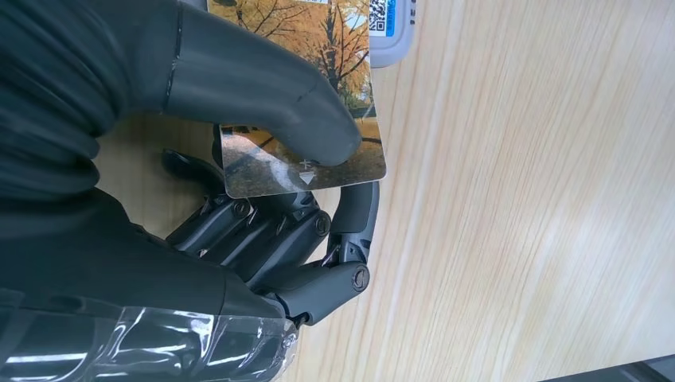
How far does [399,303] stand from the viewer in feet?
0.608

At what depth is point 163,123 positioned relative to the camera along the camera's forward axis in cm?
12.8

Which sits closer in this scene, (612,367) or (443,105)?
(443,105)

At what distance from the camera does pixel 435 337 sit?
200 millimetres

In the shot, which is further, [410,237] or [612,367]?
[612,367]

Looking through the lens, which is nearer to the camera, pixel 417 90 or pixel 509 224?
pixel 417 90

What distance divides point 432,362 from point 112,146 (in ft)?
0.662

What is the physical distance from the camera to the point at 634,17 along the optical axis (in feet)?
0.562

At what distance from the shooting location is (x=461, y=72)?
15.5 centimetres

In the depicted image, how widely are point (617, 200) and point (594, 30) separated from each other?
104mm

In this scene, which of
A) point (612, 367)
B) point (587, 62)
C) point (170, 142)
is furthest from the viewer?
point (612, 367)

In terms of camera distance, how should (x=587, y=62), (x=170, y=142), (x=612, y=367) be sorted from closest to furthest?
(x=170, y=142), (x=587, y=62), (x=612, y=367)

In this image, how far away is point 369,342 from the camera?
0.188 meters

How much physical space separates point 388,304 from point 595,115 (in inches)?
5.95

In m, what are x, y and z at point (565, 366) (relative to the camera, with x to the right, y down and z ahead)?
(0.167, 0.125, 0.248)

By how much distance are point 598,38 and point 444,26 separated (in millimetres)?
88

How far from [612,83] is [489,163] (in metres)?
0.081

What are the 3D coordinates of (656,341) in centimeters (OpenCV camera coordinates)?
(25.4, 11.6, 27.1)

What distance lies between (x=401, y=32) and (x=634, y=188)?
0.194m

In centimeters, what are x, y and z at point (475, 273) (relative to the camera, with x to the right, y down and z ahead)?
(7.9, 4.4, 19.4)

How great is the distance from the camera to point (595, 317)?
240mm

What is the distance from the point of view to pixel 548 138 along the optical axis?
0.588 ft

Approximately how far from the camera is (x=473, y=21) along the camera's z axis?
14.9cm
